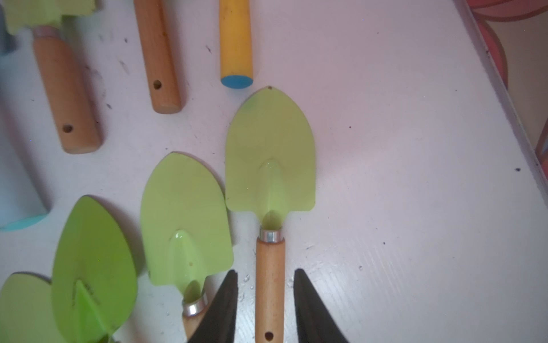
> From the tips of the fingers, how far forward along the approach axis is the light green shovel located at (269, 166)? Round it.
7cm from the fingertips.
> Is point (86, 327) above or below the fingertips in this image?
In the image, point (86, 327) is below the fingertips.
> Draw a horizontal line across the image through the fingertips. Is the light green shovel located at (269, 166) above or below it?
The light green shovel located at (269, 166) appears above the fingertips in the image.
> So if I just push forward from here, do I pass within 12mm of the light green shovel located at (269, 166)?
No.
